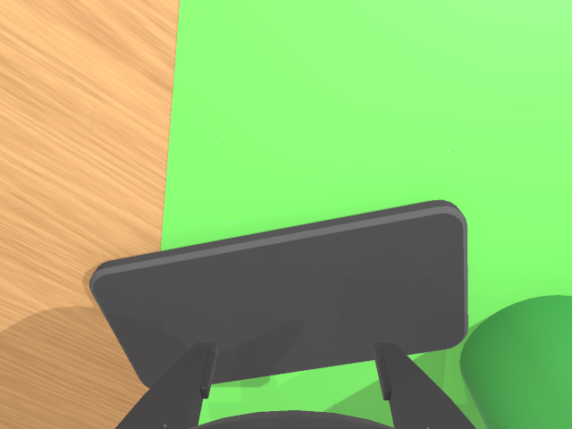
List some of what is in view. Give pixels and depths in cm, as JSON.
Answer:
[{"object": "phone", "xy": [295, 294], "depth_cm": 15.5}]

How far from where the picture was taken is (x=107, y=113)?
0.131m

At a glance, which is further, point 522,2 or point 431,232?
point 431,232

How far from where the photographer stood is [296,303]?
157mm

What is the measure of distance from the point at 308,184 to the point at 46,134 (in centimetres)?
8.9

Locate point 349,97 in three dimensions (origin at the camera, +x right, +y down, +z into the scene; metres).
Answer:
(0.020, -0.037, 0.128)

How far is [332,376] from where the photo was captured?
188mm

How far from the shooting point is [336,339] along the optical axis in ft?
0.543

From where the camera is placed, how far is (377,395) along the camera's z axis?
0.194 m

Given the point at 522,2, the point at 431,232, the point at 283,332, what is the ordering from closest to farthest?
the point at 522,2, the point at 431,232, the point at 283,332

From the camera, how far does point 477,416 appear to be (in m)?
0.200

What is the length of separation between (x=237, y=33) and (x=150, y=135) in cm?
4.4

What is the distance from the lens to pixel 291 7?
0.117 meters

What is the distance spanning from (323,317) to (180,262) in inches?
2.33

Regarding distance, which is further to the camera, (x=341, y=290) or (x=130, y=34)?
(x=341, y=290)

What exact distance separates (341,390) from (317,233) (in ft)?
0.302

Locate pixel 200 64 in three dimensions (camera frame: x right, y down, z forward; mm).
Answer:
(-26, -46, 124)

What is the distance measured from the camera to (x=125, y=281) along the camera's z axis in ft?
0.499
